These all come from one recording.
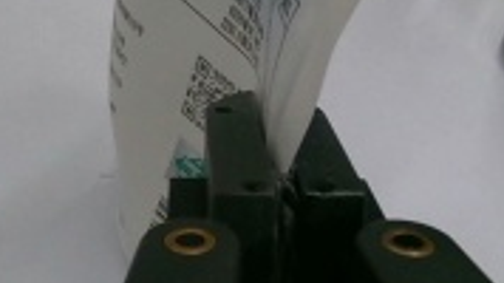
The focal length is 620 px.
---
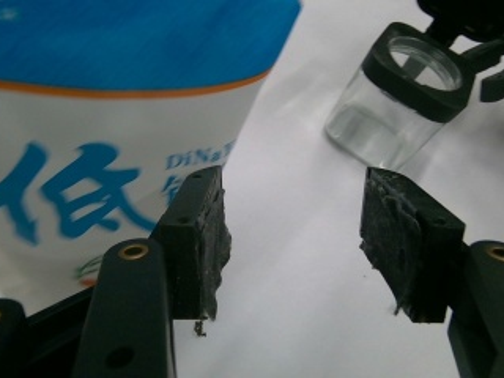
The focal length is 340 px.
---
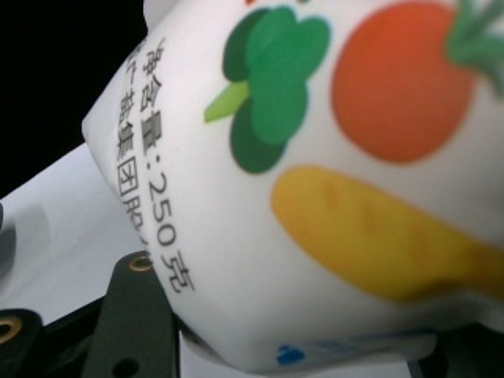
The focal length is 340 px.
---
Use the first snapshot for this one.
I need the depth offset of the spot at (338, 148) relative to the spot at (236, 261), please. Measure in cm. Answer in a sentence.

It's 2.3 centimetres deeper.

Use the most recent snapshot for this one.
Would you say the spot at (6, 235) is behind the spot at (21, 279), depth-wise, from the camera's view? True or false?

true

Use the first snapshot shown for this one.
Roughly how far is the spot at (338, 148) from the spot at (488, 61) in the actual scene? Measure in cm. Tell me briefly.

Just about 18.9 centimetres.

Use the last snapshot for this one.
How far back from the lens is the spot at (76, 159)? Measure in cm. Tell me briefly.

34.1 centimetres or so.

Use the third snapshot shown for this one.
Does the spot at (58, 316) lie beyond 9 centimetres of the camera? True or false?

true

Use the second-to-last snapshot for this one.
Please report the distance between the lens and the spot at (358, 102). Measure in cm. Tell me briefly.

24.7 centimetres.

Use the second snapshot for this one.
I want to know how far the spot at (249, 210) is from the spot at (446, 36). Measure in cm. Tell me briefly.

approx 20.0 centimetres

